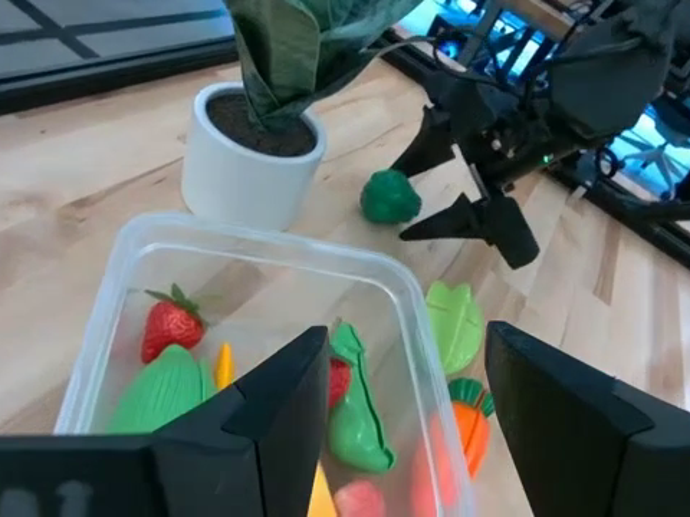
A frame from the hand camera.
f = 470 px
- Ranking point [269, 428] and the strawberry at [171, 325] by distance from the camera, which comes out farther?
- My answer is the strawberry at [171, 325].
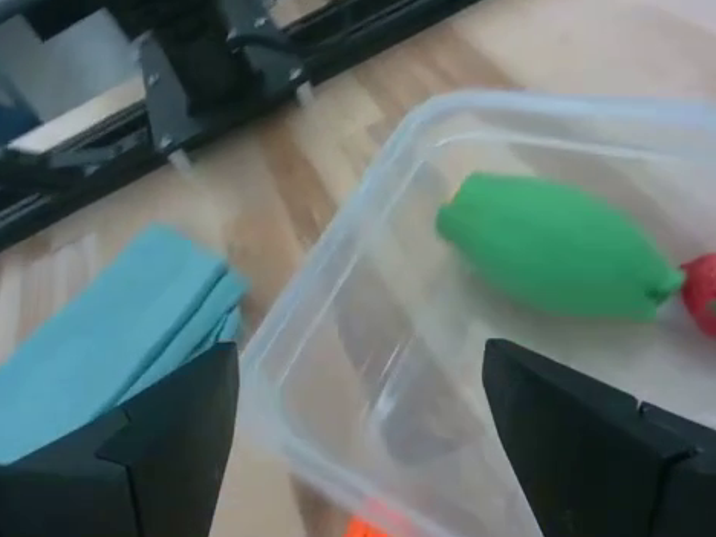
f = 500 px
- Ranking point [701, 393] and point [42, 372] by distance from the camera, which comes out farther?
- My answer is point [42, 372].
